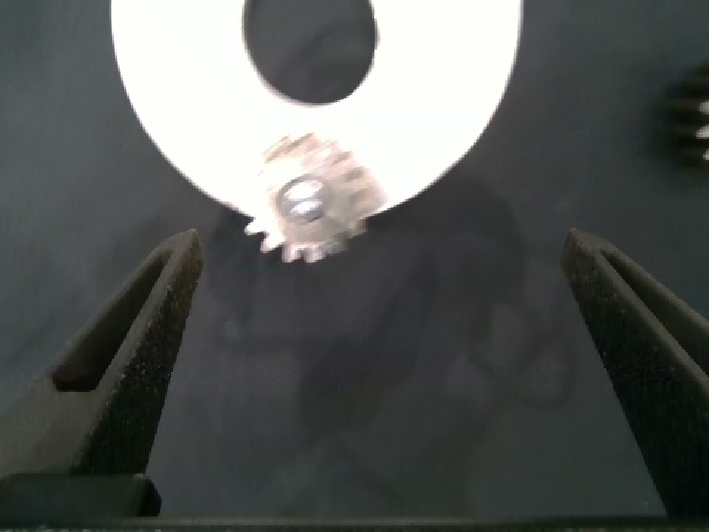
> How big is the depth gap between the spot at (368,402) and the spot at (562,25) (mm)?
That's about 52 mm.
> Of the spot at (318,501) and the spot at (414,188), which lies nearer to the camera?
The spot at (414,188) is nearer the lens.
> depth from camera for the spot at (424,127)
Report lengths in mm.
Somewhere near 176 mm.
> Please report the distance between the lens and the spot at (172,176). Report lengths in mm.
Approximately 190 mm.
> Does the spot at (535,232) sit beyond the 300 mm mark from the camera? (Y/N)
N
